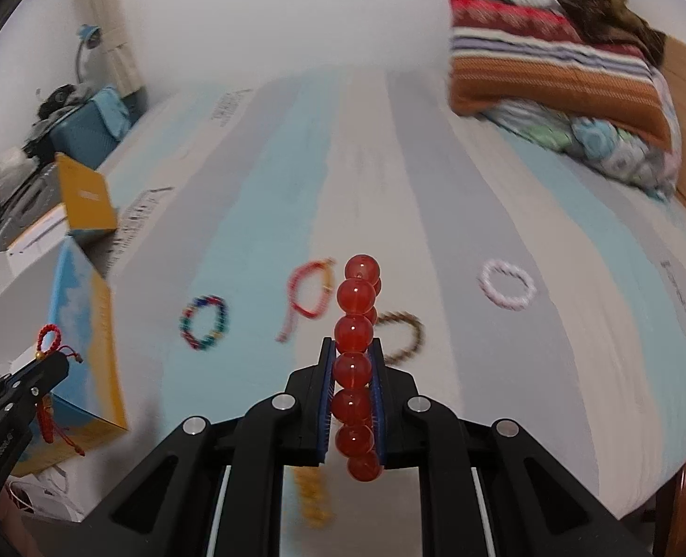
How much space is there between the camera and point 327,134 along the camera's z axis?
59.1 cm

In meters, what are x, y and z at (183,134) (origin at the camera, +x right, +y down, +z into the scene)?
(-0.485, -0.433, 0.697)

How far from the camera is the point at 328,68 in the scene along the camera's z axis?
2.892 ft

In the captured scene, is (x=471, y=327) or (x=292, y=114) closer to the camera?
(x=471, y=327)

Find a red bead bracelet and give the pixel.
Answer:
(356, 333)

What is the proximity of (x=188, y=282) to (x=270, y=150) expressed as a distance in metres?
0.361

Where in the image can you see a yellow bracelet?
(314,501)

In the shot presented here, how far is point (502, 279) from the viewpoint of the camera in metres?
0.308

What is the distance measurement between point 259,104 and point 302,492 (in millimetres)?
940

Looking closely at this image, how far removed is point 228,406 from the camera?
0.776ft

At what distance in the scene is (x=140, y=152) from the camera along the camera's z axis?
2.167 feet

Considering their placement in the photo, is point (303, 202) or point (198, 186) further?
point (198, 186)

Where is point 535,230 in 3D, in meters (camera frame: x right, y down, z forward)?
(0.290, -0.073, 0.361)

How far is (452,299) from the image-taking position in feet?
0.970

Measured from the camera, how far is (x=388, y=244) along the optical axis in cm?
35.5

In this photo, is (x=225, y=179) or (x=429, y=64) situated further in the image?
(x=429, y=64)

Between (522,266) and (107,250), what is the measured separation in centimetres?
66.7

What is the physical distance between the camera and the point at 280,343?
274 millimetres

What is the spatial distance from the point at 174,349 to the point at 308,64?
1073 mm
